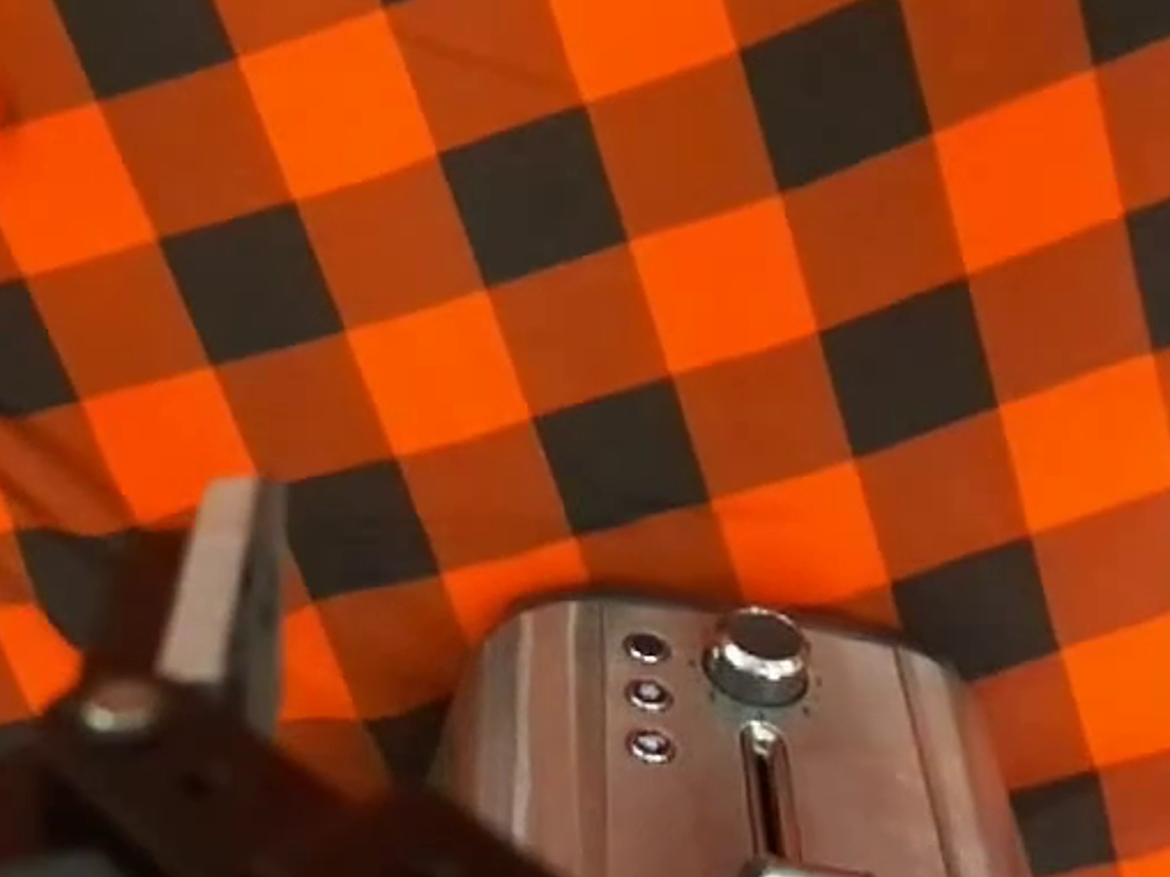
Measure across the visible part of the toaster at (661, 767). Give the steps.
Actual size: about 14.5 cm
Edges: (443, 748), (1005, 798)
Apparent size = sqrt((1005 - 443)^2 + (798 - 748)^2) = 564 px
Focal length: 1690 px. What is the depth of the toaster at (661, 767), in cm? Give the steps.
Distance = focal length * actual size / apparent size = 1690 * 14.5 / 564 = 43.4 cm
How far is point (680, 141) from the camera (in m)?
0.435
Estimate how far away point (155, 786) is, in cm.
10.9
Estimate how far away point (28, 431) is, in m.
0.484
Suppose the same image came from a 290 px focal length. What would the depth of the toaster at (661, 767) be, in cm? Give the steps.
Distance = focal length * actual size / apparent size = 290 * 14.5 / 564 = 7.5 cm
